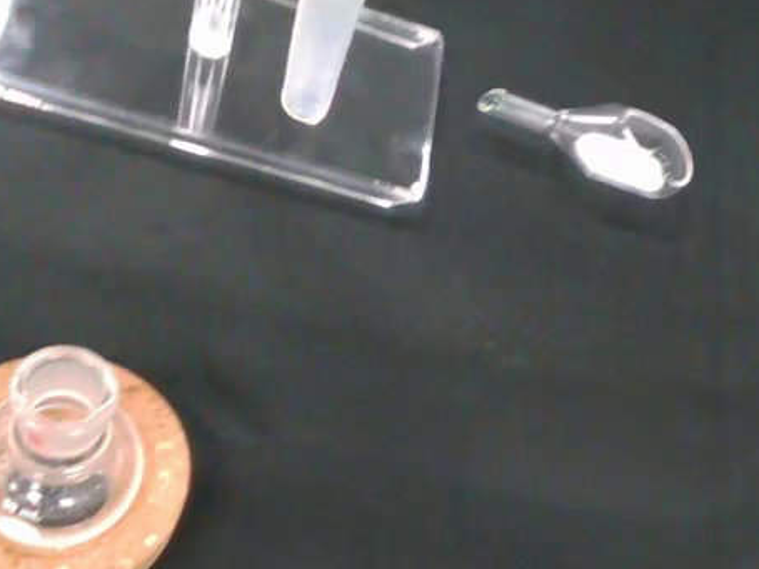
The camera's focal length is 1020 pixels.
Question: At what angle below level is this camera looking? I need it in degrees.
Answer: 58

